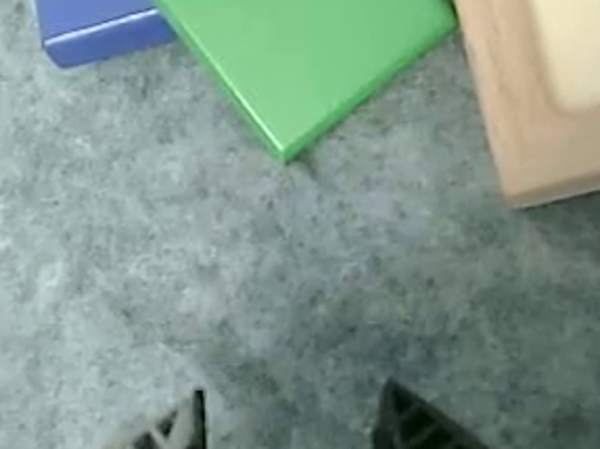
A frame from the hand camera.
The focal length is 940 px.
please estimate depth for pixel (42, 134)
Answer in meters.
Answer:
I'd say 0.166 meters.
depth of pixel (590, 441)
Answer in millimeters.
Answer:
It's roughly 133 millimeters from the lens.
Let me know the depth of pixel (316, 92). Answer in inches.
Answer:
It's about 5.7 inches away.
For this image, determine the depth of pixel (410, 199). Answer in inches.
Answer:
5.8 inches from the camera.
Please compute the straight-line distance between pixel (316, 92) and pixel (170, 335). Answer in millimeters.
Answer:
Close to 45 millimeters.
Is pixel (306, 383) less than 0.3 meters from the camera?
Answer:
yes
